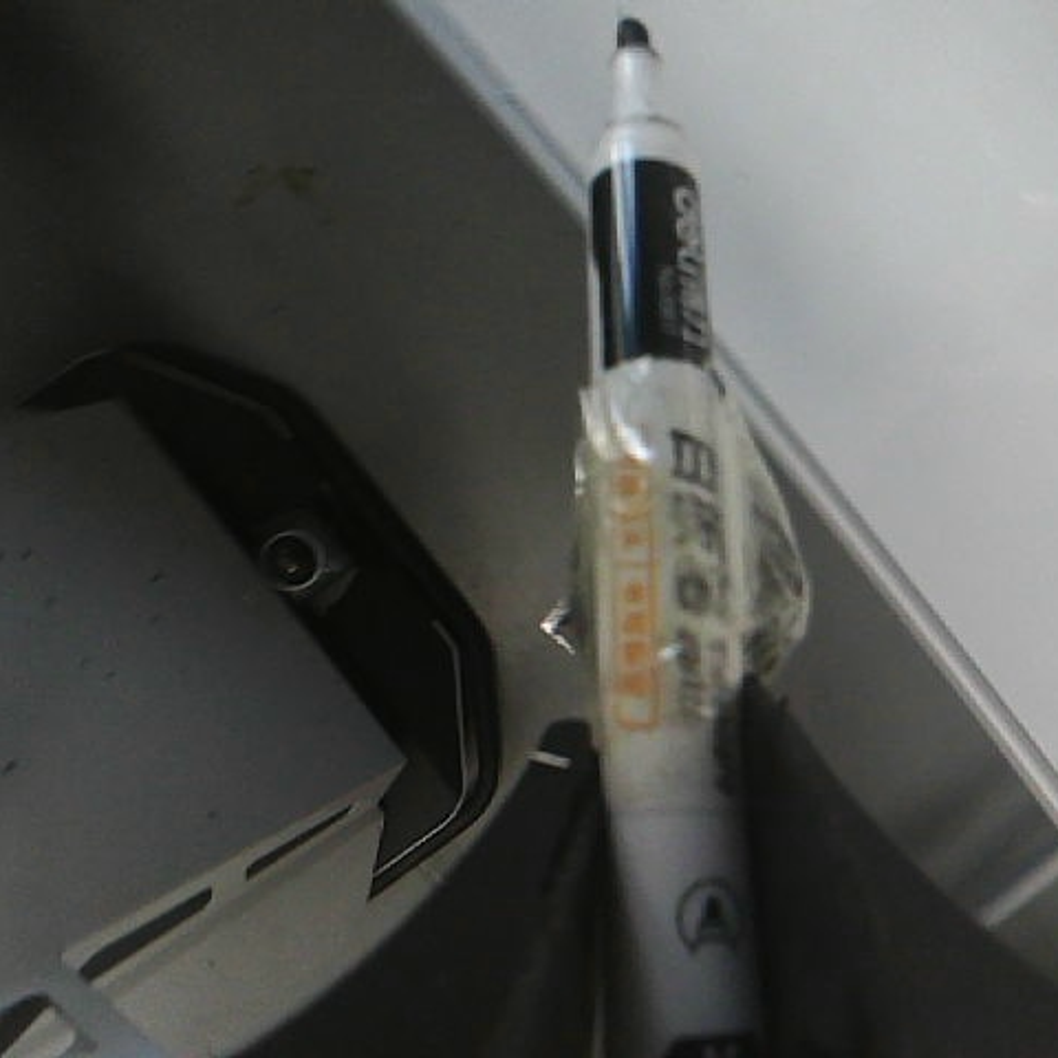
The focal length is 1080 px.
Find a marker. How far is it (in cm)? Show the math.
Pixel: (668, 472)
Endpoints: (585, 540), (748, 537)
Size in pixels = sqrt((748 - 585)^2 + (540 - 537)^2) = 163 px
True size ≈ 1.8 cm
Distance from the camera = focal length * true size / size in pixels = 1080 * 1.8 / 163 = 11.9 cm
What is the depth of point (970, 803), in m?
1.086
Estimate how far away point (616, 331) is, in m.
0.126
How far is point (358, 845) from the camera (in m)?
0.897
